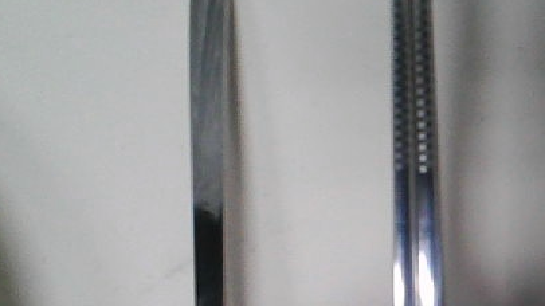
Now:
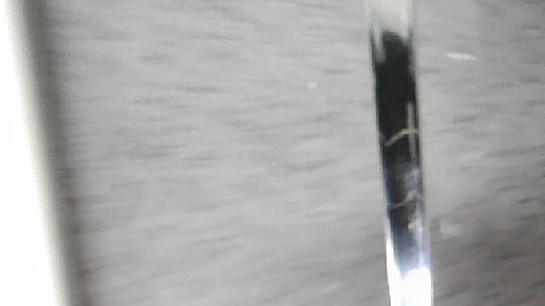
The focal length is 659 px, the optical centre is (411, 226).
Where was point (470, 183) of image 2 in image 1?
out of view
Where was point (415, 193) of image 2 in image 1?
moved
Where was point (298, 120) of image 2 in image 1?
out of view
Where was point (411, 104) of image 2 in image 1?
moved
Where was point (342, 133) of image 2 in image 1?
out of view
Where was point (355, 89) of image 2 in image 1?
out of view
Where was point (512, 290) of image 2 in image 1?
out of view
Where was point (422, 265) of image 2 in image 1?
moved
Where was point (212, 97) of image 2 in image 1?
out of view
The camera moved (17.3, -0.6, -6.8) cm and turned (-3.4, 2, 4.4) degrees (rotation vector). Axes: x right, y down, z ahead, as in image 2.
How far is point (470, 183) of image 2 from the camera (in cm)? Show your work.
In image 1: out of view, so can't triangulate
Depth ≈ 19.0 cm
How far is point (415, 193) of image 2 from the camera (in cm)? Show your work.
In image 1: it moved, so can't triangulate
Depth ≈ 11.6 cm
